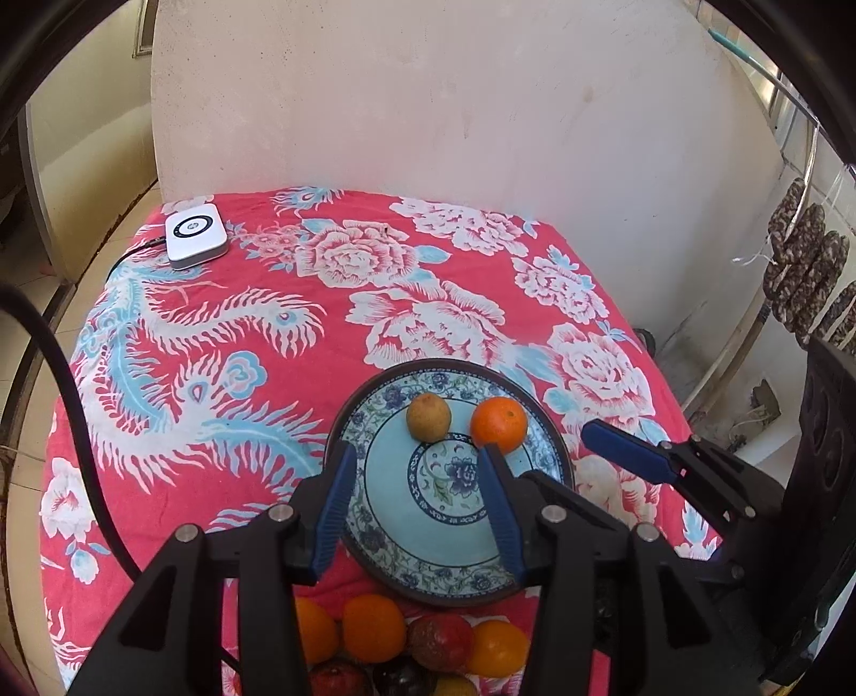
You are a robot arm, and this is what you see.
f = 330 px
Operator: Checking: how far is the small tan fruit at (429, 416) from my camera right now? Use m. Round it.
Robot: 0.18 metres
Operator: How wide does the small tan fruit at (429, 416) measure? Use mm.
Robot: 25 millimetres
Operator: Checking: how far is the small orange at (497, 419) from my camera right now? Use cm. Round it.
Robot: 18 centimetres
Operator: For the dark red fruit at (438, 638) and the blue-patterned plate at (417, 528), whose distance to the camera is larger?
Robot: the blue-patterned plate
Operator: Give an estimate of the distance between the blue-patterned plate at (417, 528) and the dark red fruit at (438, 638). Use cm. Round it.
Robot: 6 centimetres
